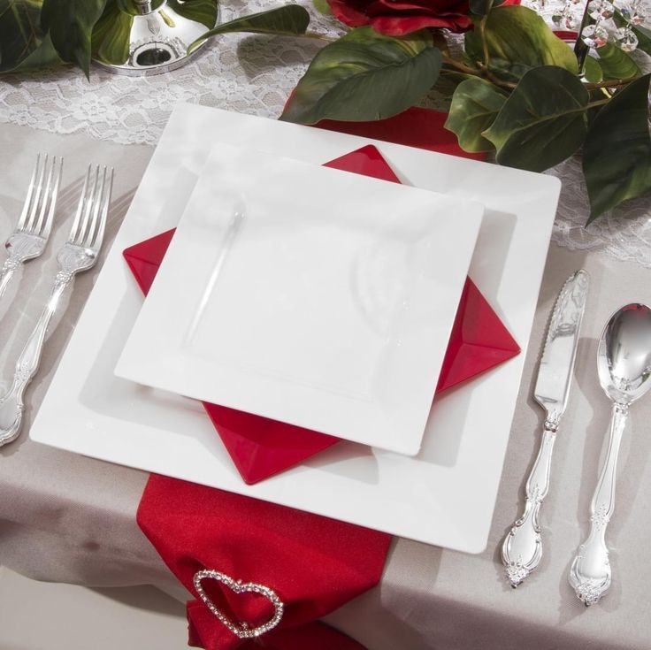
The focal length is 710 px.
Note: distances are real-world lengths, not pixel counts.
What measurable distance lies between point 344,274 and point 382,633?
12.1 inches

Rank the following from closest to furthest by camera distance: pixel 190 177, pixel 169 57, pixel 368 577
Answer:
pixel 368 577 → pixel 190 177 → pixel 169 57

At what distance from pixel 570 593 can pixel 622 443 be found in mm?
125

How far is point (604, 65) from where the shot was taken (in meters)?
0.70

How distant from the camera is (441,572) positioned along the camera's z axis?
1.75 feet

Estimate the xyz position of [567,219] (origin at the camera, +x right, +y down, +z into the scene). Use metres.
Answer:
(0.23, -0.10, 0.67)

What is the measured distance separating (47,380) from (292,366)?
223mm

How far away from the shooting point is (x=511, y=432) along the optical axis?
0.57 metres

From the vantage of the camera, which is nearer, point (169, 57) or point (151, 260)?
point (151, 260)

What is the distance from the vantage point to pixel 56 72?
30.4 inches

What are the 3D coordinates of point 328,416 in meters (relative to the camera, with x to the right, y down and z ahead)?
(0.00, 0.06, 0.49)

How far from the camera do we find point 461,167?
24.8 inches

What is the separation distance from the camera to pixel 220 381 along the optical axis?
51cm

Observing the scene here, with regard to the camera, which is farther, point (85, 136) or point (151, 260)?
point (85, 136)

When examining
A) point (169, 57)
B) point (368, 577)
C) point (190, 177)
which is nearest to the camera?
point (368, 577)

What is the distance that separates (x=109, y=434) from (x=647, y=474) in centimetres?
41

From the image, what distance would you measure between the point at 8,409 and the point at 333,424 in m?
0.27

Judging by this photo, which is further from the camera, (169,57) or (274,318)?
(169,57)

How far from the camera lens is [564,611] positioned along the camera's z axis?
1.69 feet

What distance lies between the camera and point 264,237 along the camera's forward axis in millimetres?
580

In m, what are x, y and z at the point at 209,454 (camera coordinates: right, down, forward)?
(-0.08, 0.09, 0.51)

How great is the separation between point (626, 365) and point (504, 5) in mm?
330

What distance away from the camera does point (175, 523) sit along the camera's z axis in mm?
542
